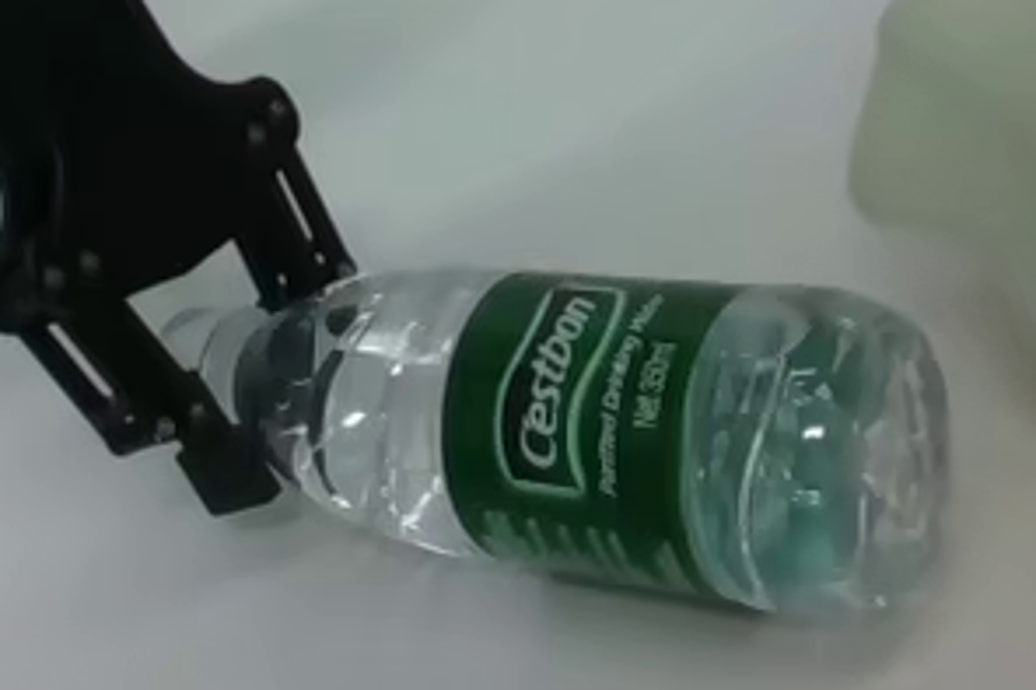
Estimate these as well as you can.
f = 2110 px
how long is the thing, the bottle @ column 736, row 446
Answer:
15.1 centimeters
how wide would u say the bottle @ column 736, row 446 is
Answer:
5.7 centimeters
